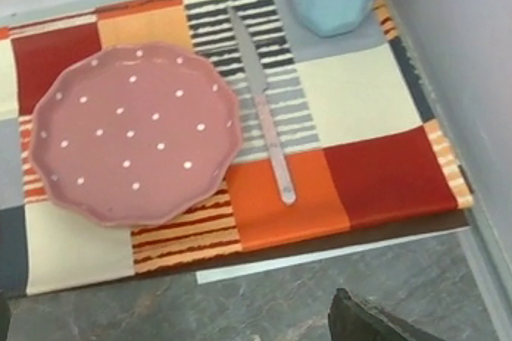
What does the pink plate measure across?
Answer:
7.6 inches
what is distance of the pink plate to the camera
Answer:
21.0 inches
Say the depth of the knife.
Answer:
22.1 inches
